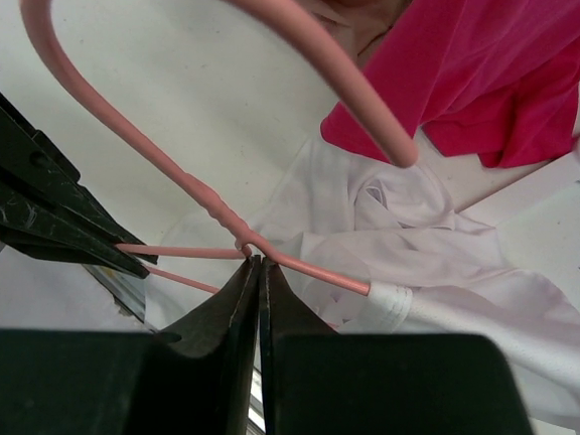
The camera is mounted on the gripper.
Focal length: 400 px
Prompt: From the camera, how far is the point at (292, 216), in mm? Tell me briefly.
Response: From the viewpoint of this photo, the point at (292, 216) is 417 mm away.

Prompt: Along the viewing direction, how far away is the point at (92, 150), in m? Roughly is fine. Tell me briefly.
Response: The depth of the point at (92, 150) is 0.42 m.

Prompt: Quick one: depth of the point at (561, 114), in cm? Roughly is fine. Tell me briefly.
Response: The point at (561, 114) has a depth from the camera of 41 cm.

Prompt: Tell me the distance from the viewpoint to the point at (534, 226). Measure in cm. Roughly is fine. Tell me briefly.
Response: Along the camera's viewing axis, the point at (534, 226) is 43 cm out.

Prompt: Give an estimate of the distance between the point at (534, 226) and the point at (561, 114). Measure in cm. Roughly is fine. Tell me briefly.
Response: Measured in 3D, the distance from the point at (534, 226) to the point at (561, 114) is 12 cm.

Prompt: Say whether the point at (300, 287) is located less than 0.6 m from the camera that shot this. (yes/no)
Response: yes

